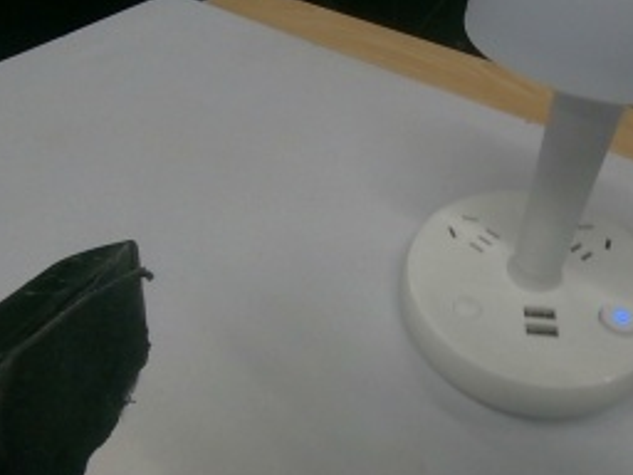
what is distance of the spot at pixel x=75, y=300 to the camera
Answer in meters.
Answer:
0.070
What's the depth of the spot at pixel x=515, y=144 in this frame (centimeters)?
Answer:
35.5
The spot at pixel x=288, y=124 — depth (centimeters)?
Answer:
38.5
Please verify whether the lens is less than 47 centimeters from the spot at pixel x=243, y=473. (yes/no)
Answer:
Yes
